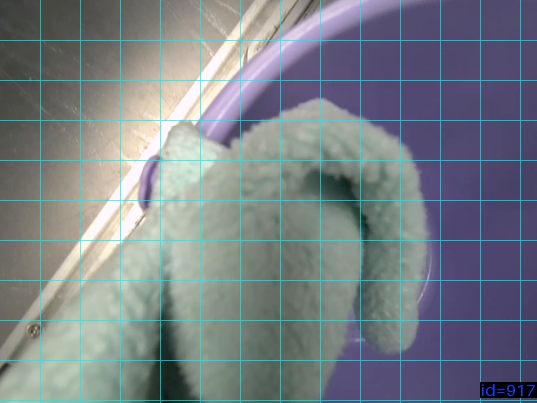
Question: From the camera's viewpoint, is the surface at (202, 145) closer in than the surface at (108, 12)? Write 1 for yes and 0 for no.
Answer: 1

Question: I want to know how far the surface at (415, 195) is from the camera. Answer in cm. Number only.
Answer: 6.8

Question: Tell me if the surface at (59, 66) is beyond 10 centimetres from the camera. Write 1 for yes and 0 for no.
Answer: 1

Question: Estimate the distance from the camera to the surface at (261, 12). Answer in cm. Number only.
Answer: 25.2

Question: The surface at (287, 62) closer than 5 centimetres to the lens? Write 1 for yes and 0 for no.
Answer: 0

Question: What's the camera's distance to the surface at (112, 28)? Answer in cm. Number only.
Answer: 22.3

